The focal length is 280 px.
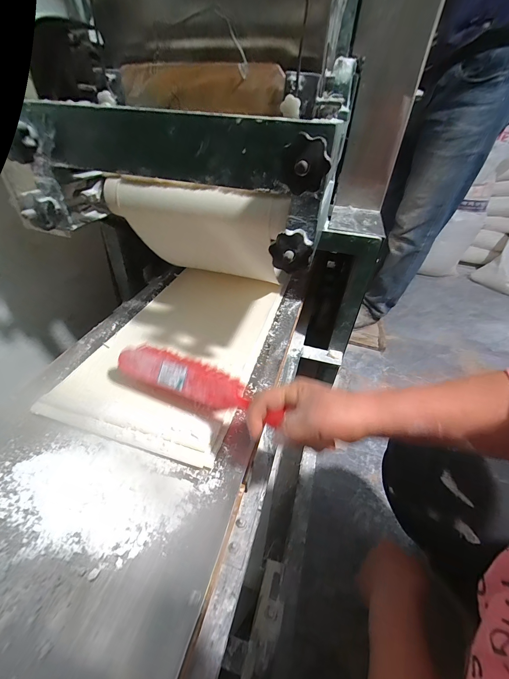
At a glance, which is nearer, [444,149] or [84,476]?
[84,476]

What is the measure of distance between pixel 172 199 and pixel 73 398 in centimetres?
30.7

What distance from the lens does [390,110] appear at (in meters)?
0.814

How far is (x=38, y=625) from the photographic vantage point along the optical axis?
0.757 ft

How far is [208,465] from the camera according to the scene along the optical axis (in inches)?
13.19

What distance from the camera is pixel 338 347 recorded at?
0.643 m

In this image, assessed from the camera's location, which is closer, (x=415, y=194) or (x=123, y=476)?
(x=123, y=476)

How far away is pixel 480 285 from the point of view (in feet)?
6.379

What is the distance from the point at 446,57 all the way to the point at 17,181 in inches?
37.44

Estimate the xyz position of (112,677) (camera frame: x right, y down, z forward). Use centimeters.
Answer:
(-10.5, 25.0, 21.1)

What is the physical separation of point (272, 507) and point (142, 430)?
50.7cm

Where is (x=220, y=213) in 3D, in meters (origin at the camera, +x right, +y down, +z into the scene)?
(-0.047, -0.178, 0.401)

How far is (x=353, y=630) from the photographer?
0.548 m

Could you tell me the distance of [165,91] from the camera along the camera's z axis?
368mm

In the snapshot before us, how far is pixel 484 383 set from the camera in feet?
0.963

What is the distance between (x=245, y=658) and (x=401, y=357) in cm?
111.5

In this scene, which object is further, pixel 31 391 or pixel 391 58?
pixel 391 58

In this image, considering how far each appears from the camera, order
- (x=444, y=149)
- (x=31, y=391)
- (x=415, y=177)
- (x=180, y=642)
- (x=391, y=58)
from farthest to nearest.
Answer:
(x=415, y=177)
(x=444, y=149)
(x=391, y=58)
(x=31, y=391)
(x=180, y=642)

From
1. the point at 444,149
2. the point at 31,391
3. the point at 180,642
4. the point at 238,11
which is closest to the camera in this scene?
the point at 180,642

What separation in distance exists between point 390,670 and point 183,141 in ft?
1.810

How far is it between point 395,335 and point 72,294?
128.5 cm

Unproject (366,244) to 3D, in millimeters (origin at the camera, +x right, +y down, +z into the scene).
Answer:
(195, -165, 493)

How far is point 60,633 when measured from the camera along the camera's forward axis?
22.7 centimetres
